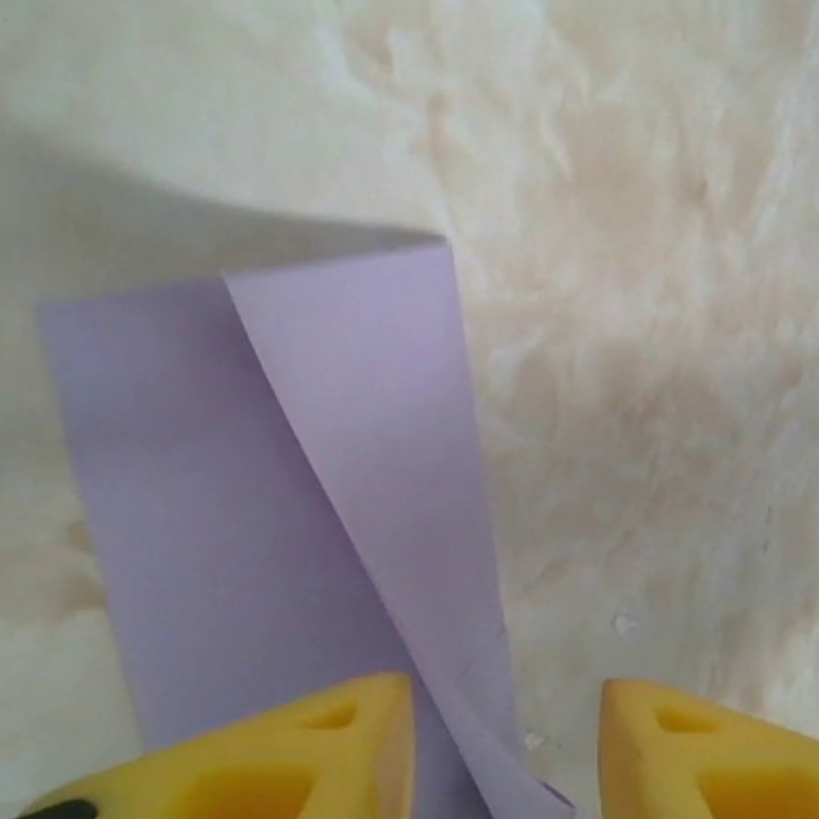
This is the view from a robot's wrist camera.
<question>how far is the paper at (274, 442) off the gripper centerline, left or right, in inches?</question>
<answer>1.8 to the left</answer>
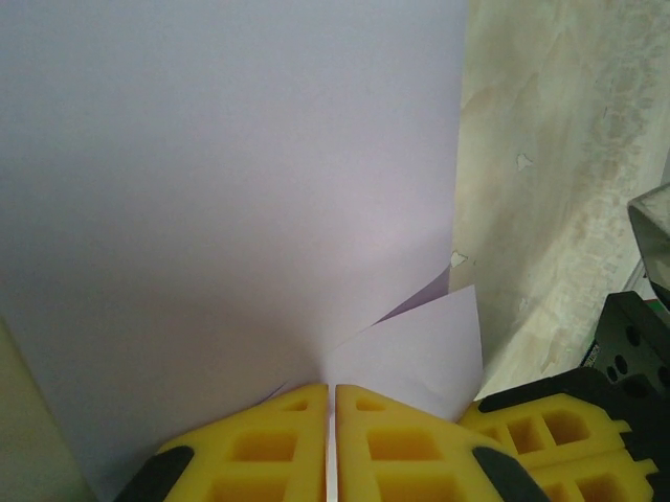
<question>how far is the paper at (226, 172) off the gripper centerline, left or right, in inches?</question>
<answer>0.7 to the left</answer>
